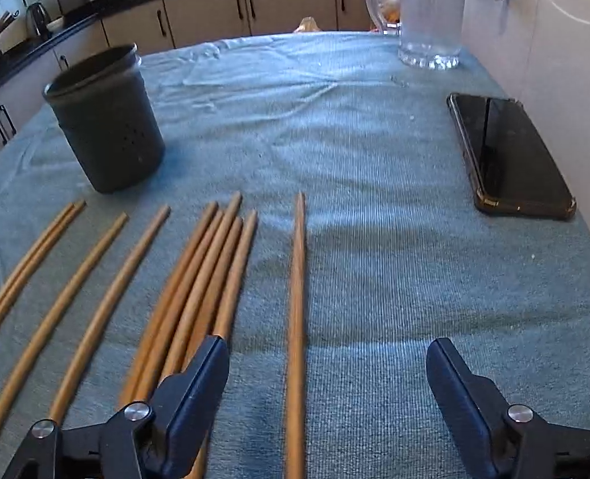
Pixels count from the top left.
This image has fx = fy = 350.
i need the depth for the single stick at 297,311
Use mm. Answer: 163
Say whether the surface at 514,197 sits closer to the lens than the surface at 437,460 does. Answer yes or no. Answer: no
Which of these is closer to the viewer: the surface at 70,231 or the surface at 531,202? Answer: surface at 531,202
